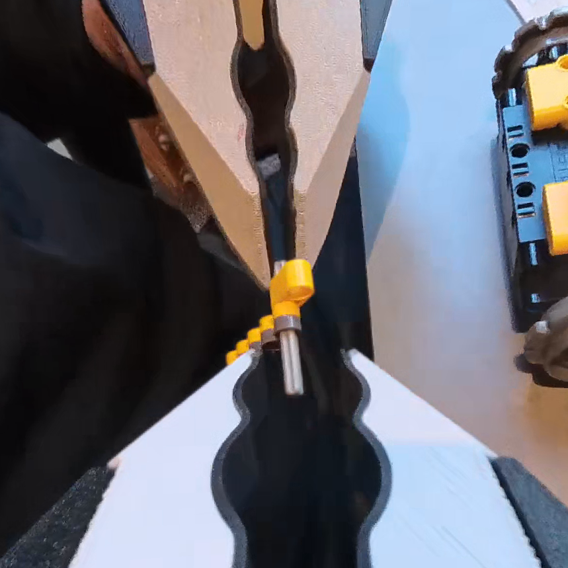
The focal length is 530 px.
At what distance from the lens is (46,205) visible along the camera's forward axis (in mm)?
217

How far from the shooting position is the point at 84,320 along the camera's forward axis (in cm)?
18.7

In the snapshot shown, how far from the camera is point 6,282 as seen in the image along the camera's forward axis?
17.4cm

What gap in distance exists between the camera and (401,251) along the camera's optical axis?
0.710 ft

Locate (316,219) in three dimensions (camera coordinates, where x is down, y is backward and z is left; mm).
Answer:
(-15, -156, -9)

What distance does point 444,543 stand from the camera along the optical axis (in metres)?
0.071

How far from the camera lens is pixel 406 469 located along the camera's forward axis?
8.7 cm

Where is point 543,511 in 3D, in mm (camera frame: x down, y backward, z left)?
(36, -77, -42)

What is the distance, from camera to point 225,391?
11.3cm

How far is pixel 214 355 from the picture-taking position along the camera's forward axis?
0.212 metres

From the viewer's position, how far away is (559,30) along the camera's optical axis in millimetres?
202
